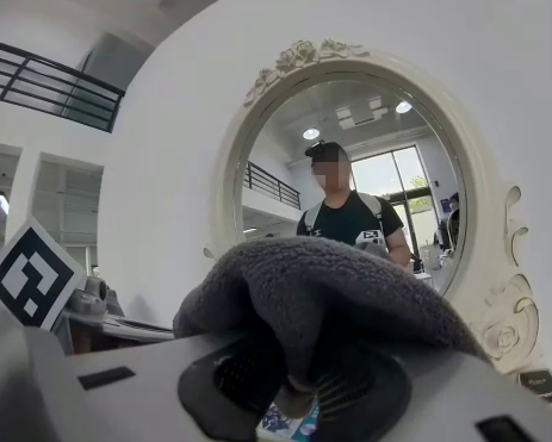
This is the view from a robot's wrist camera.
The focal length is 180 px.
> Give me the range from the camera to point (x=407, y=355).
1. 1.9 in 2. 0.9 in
1.
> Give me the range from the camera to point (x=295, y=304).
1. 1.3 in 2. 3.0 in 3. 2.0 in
2.
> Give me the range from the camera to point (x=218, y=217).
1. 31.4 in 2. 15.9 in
2.
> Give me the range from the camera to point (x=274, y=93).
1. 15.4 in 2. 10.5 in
1.
